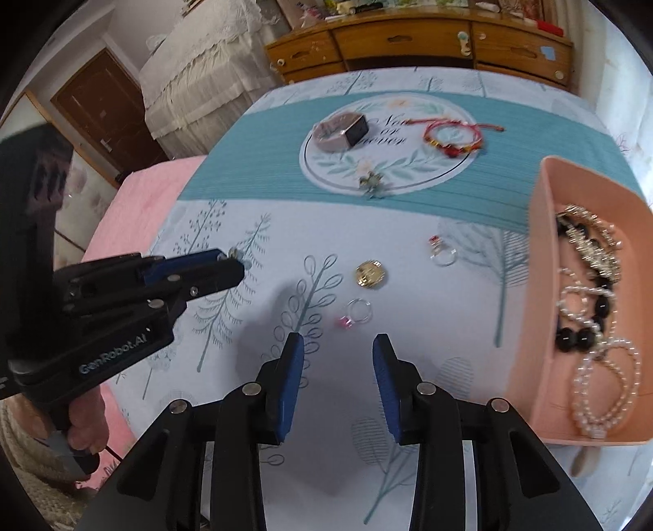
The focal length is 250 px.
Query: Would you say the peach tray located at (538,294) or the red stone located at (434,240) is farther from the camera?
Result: the red stone
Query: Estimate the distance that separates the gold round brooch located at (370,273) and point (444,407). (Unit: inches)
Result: approx. 4.5 inches
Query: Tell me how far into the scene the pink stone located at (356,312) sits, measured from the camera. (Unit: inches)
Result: approx. 6.6 inches
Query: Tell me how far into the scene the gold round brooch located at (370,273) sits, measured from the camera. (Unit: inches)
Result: approx. 6.7 inches
